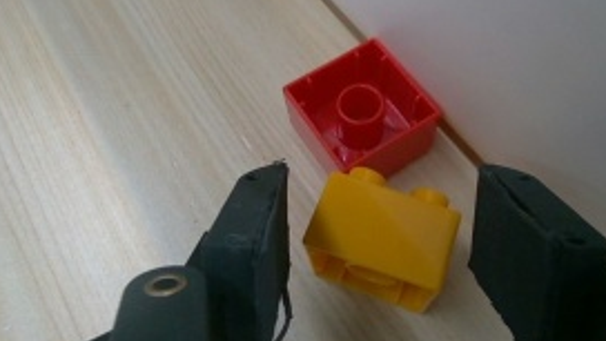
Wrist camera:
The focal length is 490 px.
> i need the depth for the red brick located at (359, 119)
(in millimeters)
139mm
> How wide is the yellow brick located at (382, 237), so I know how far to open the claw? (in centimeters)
3.1cm
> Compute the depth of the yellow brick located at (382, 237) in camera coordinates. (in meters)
0.106m
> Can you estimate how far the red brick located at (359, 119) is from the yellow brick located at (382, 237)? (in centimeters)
4.4cm
